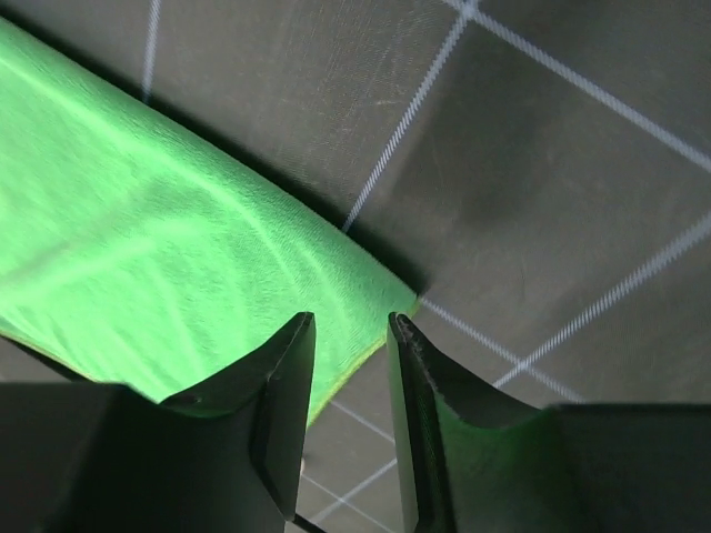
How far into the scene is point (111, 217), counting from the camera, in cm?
23.9 centimetres
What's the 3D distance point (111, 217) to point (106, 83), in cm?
7.5 centimetres
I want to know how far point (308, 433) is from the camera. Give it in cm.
30.9 centimetres
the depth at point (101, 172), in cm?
22.6 centimetres
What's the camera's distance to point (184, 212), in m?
0.217 metres
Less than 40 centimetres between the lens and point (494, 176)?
yes
